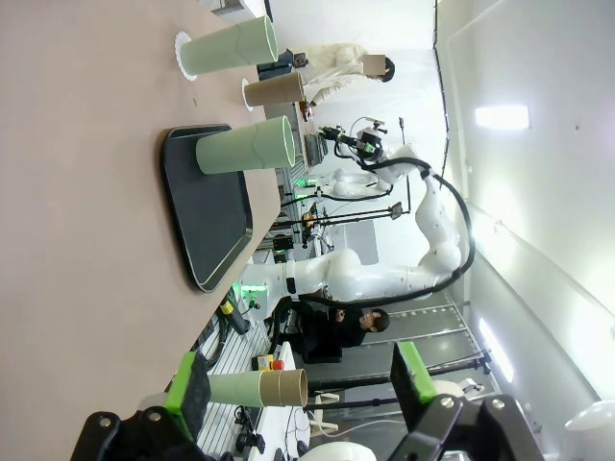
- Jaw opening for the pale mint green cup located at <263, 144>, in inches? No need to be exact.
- 3in
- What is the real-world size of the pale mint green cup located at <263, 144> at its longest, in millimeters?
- 168mm
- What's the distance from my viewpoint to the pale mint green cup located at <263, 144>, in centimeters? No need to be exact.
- 54cm
